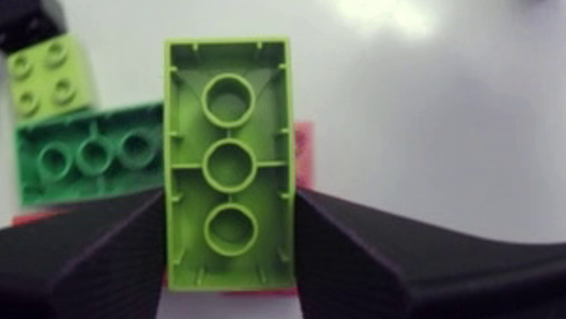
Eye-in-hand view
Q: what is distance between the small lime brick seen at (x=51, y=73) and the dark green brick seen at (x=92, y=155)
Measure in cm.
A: Approx. 3.7 centimeters
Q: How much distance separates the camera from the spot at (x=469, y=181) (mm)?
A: Approx. 176 millimeters
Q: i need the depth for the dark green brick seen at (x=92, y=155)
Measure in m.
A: Approx. 0.142 meters
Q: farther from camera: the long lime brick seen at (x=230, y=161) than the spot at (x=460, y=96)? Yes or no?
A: No
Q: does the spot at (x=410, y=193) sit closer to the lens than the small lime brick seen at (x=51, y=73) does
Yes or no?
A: No
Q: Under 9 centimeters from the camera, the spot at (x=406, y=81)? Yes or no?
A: No
